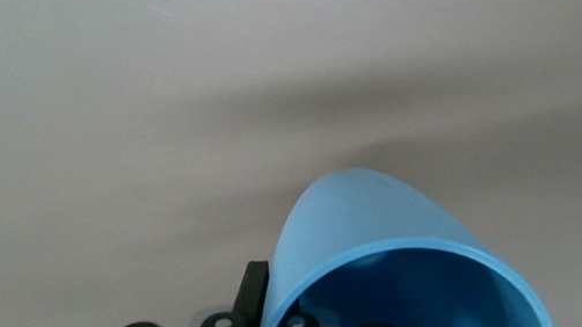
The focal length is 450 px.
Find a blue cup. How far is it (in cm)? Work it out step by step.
Position in the image: (369, 252)
Edges: (270, 280), (524, 280)
Span in the image = 524 - 270 = 254 px
True span ≈ 7.1 cm
Distance from the camera = focal length * true span / span in the image = 450 * 7.1 / 254 = 12.6 cm
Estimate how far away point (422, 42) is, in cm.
28.3
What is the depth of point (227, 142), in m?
0.30
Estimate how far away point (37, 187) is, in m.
0.31
